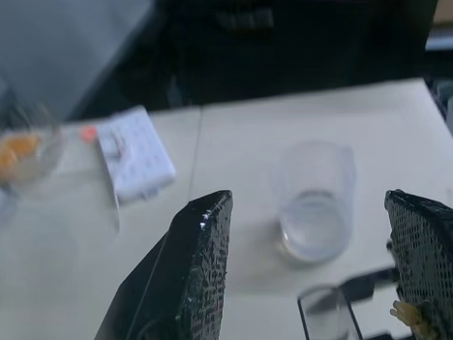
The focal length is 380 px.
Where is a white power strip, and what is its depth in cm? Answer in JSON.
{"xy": [138, 151], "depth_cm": 58.1}
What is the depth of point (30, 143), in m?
0.630
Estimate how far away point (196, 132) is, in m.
0.636
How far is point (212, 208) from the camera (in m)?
0.084
